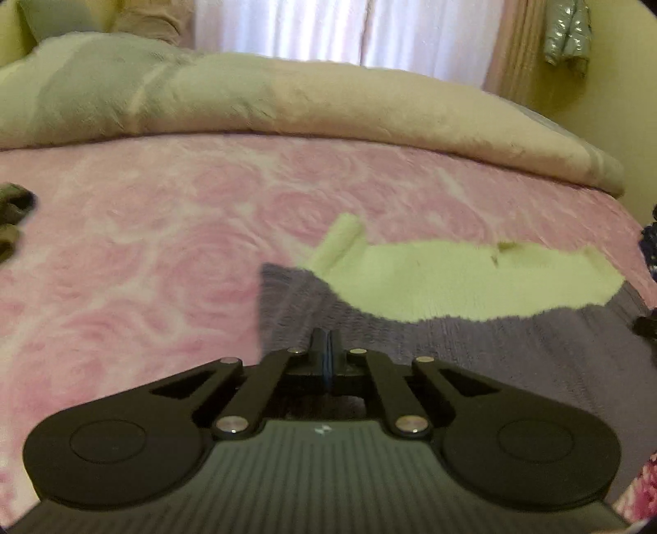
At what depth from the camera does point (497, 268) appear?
0.242m

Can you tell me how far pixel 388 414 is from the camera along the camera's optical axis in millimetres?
63

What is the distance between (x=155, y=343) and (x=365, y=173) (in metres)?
0.352

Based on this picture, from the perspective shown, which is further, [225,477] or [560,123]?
[560,123]

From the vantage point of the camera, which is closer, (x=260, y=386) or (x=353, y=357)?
(x=260, y=386)

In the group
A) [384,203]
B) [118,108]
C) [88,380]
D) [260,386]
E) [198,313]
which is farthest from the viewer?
[118,108]

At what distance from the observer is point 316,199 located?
35.2cm

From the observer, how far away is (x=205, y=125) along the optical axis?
18.79 inches

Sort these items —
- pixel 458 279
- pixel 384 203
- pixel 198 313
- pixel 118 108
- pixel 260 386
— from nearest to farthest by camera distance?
pixel 260 386
pixel 198 313
pixel 458 279
pixel 384 203
pixel 118 108

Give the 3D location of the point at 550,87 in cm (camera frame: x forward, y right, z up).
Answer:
(143.1, 161.1, 122.1)

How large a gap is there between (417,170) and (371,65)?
140.1 cm

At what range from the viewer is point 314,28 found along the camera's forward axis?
1313 millimetres

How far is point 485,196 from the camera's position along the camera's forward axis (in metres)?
0.436

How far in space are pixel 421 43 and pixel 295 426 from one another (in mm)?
1939

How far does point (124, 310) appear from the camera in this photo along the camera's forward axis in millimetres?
190

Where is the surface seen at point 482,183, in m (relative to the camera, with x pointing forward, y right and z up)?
(0.479, 0.286, 0.137)

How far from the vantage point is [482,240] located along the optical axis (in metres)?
0.333

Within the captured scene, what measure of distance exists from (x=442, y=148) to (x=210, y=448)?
0.613m

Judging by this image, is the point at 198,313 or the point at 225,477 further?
the point at 198,313

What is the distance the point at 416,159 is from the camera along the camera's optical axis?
1.645ft

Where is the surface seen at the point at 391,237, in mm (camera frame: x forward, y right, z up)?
(312, 72, 24)

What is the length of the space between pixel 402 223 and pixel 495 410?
0.293 meters

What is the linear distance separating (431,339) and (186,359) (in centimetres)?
15.4
